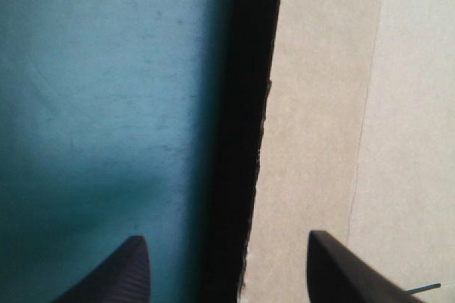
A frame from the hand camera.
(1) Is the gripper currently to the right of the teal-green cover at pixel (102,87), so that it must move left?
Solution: Yes.
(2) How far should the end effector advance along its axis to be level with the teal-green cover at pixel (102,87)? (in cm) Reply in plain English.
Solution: The approach depth from the fingertips to the teal-green cover at pixel (102,87) is about 3 cm.
